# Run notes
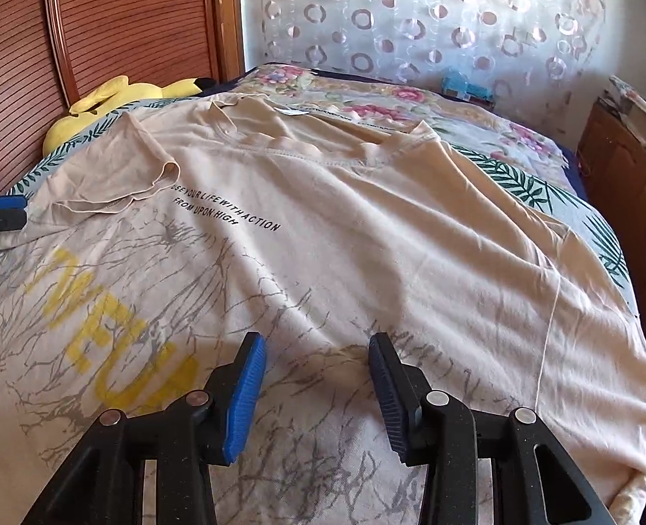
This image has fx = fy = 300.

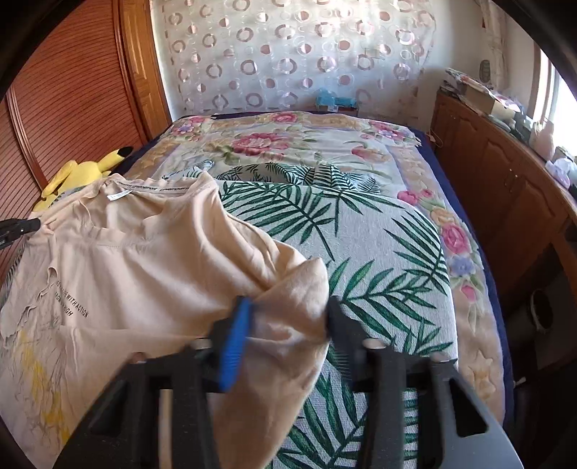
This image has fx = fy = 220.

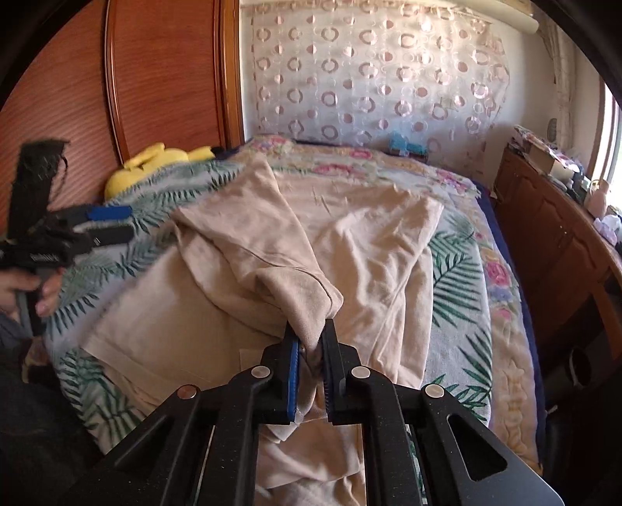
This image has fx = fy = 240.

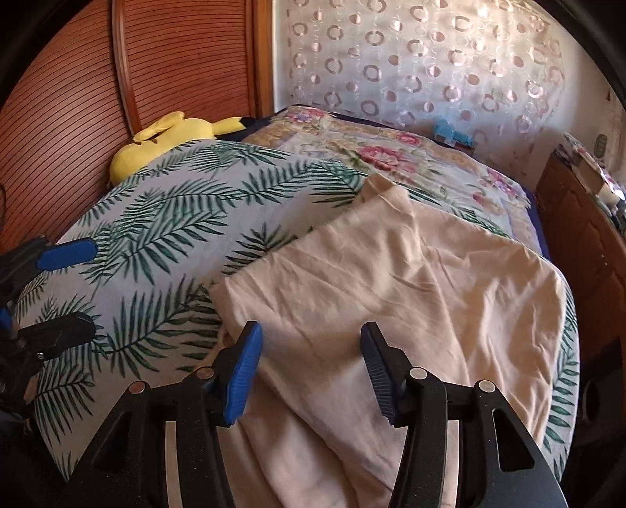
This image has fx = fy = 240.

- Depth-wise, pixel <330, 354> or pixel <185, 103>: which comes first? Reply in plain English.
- Of pixel <330, 354> and pixel <185, 103>, the camera is closer to pixel <330, 354>.
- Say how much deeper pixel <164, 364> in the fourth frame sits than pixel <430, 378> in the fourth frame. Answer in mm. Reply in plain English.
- The additional distance from the camera to pixel <164, 364> in the fourth frame, beyond pixel <430, 378> in the fourth frame, is 81 mm.
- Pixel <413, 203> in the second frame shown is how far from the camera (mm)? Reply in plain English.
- Pixel <413, 203> in the second frame shown lies at roughly 542 mm from the camera.
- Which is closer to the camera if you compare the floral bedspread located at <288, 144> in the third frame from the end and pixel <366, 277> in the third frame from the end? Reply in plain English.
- Between the floral bedspread located at <288, 144> in the third frame from the end and pixel <366, 277> in the third frame from the end, the one closer to the camera is pixel <366, 277> in the third frame from the end.
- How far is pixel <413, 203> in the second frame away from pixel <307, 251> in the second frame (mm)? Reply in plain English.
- The Euclidean distance from pixel <413, 203> in the second frame to pixel <307, 251> in the second frame measures 533 mm.
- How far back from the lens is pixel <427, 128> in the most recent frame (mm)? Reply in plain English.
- Pixel <427, 128> in the most recent frame appears at a camera distance of 1436 mm.
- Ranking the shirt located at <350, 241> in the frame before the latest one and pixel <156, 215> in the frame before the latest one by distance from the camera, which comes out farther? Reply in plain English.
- Given the shirt located at <350, 241> in the frame before the latest one and pixel <156, 215> in the frame before the latest one, the farther one from the lens is pixel <156, 215> in the frame before the latest one.
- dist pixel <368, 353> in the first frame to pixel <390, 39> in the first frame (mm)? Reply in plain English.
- A straight line from pixel <368, 353> in the first frame to pixel <390, 39> in the first frame would be 1909 mm long.
